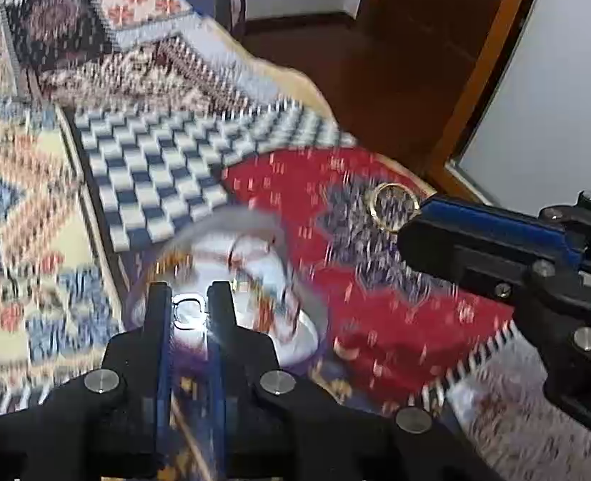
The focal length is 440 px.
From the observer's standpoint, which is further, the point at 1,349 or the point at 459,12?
the point at 459,12

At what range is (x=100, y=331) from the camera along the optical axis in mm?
214

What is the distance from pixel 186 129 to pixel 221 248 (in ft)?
0.45

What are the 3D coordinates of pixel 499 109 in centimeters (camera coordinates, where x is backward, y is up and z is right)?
(-108.8, 33.1, 58.3)

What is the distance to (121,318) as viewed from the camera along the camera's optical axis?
22.2 centimetres

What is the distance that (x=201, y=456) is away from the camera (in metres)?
0.18

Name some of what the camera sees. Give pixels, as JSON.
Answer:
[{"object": "clear round container", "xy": [249, 289]}]

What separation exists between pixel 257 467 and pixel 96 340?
167mm

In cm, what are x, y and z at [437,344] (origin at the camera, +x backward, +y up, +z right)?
(-24.5, -6.1, 8.5)

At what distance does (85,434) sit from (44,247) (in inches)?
7.81

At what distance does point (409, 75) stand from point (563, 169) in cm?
110.1

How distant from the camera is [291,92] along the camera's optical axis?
503mm

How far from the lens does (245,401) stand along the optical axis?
0.267ft

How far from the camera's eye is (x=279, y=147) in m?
0.34

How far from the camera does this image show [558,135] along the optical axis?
95.7 centimetres

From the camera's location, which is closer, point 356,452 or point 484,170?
point 356,452

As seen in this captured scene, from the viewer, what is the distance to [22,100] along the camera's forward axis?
387 millimetres

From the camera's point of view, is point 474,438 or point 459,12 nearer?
point 474,438
